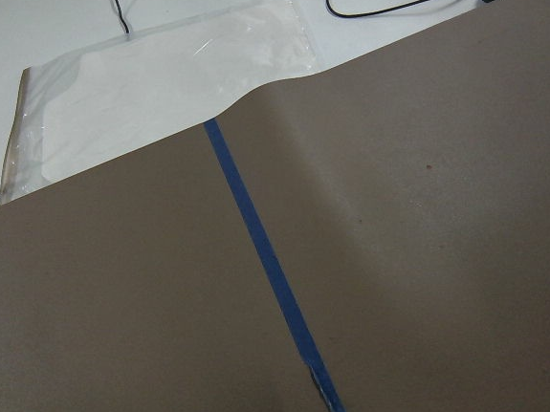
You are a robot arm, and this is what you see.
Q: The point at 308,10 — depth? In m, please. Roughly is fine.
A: ~0.56 m.
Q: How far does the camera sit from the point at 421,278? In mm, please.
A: ~257 mm.
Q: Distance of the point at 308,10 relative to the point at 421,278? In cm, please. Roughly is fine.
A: ~42 cm.
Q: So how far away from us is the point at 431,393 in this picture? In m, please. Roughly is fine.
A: ~0.23 m.
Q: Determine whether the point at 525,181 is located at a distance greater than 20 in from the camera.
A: No.
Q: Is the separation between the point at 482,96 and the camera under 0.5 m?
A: Yes.
